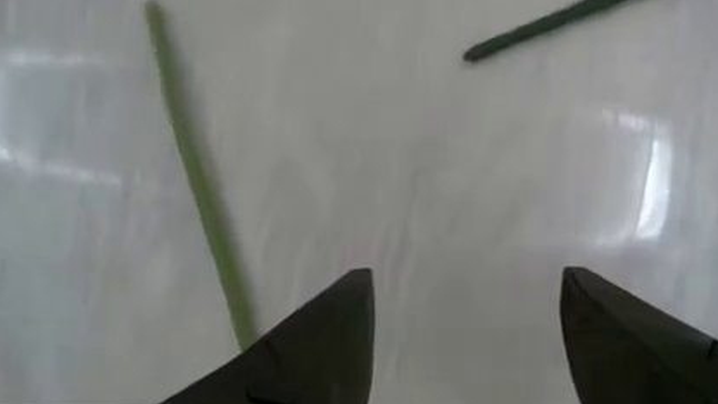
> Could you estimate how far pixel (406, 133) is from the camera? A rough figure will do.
18 cm.
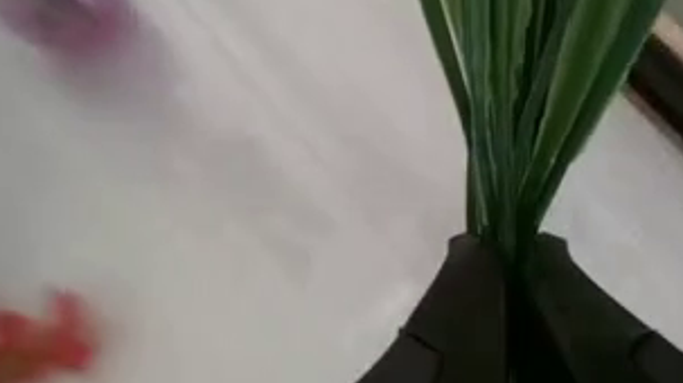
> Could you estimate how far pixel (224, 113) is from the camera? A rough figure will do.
37 cm.
